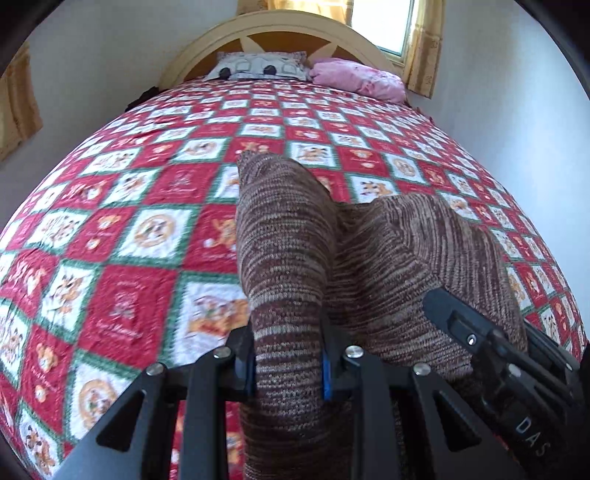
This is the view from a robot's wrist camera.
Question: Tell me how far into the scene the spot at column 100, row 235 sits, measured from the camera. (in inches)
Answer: about 8.3 in

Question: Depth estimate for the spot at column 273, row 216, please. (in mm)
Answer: about 114 mm

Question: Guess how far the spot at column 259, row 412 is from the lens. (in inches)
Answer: about 2.7 in

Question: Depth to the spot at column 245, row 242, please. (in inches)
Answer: about 4.4 in

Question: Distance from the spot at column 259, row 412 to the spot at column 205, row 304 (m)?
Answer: about 0.122 m

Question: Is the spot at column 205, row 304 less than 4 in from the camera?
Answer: no

